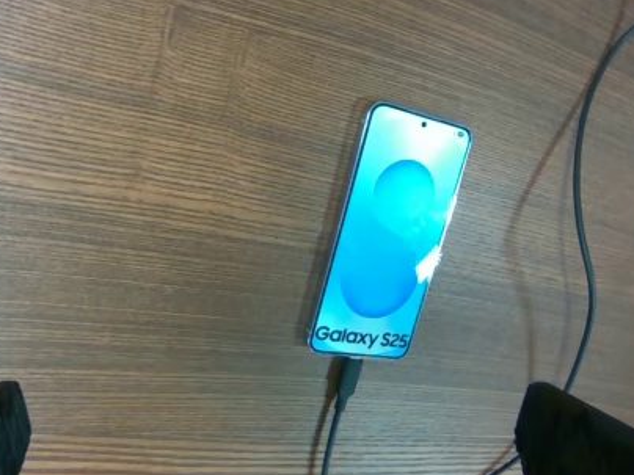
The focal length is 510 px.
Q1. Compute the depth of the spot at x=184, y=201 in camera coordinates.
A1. 25.0 centimetres or so.

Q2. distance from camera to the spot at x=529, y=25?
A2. 31.1 centimetres, roughly.

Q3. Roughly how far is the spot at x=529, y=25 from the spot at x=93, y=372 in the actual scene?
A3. Around 31.6 centimetres, point to point.

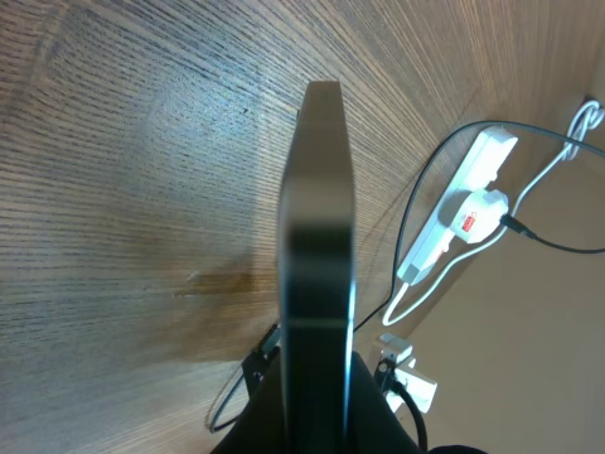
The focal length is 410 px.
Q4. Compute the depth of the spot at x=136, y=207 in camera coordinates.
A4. 16.3 centimetres or so.

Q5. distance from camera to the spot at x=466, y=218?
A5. 40.3 centimetres, roughly.

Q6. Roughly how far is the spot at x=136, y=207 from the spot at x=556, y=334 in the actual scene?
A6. Around 91.7 centimetres, point to point.

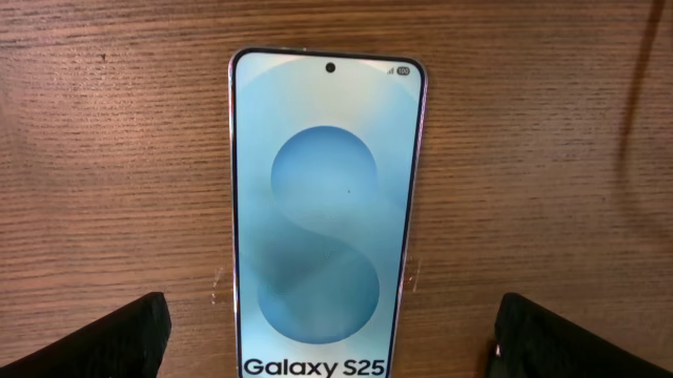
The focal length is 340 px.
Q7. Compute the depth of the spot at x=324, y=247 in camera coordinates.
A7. 13.6 centimetres or so.

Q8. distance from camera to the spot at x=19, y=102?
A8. 12.1 centimetres, roughly.

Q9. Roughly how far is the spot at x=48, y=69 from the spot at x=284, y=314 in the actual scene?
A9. Around 12.6 centimetres, point to point.

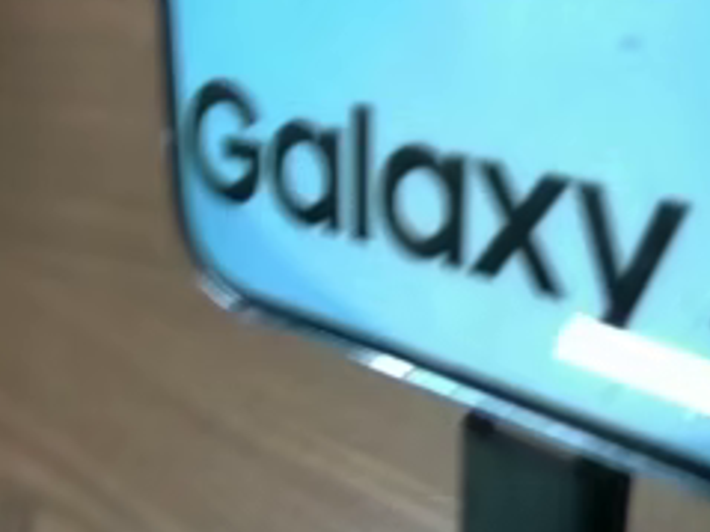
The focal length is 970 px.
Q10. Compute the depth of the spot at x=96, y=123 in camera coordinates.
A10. 49.1 centimetres or so.

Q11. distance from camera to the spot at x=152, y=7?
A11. 45.9 centimetres, roughly.

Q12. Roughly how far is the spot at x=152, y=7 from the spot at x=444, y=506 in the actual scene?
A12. Around 26.1 centimetres, point to point.

